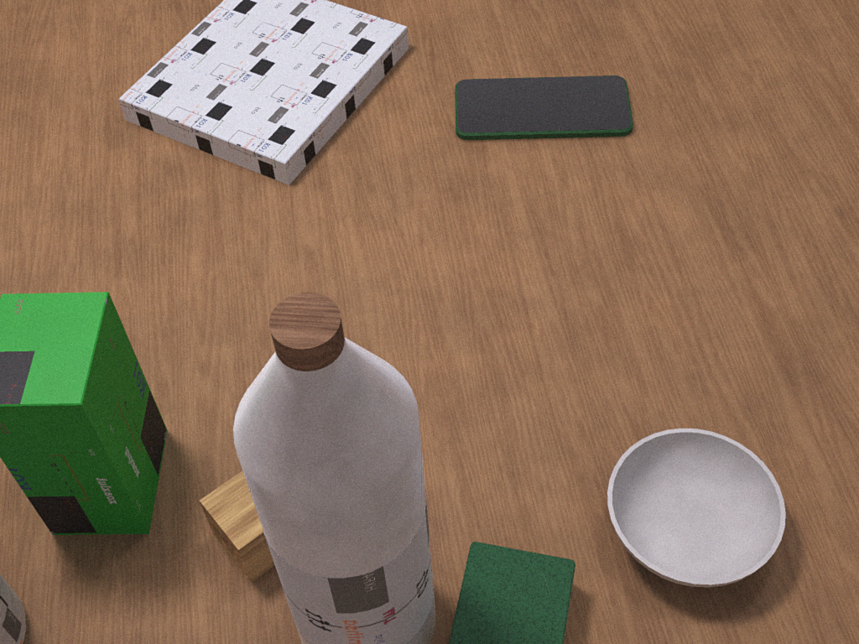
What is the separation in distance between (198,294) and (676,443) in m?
0.388

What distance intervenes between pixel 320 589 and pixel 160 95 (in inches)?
22.27

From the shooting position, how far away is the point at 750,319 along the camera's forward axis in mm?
840

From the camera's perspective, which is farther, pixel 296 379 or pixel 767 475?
pixel 767 475

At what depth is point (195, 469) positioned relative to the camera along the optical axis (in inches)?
30.65

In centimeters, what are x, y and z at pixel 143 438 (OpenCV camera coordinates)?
(-19.1, 7.8, 73.8)

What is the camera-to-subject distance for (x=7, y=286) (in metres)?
0.889

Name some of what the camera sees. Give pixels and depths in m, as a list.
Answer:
- phone (543, 107): 0.982 m
- box (77, 414): 0.630 m

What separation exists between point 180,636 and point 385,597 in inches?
7.28

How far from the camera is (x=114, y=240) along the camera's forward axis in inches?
36.04

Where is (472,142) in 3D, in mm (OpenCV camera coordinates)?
(38, -157, 970)

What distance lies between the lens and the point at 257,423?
19.52 inches

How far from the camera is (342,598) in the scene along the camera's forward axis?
577 mm

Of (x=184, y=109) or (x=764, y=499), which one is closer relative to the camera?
(x=764, y=499)

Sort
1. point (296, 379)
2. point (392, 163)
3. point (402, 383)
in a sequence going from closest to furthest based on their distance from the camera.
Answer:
point (296, 379) → point (402, 383) → point (392, 163)

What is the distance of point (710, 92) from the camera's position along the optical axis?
39.29 inches

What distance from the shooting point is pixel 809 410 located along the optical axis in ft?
2.587

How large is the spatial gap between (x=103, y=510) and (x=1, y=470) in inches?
4.41
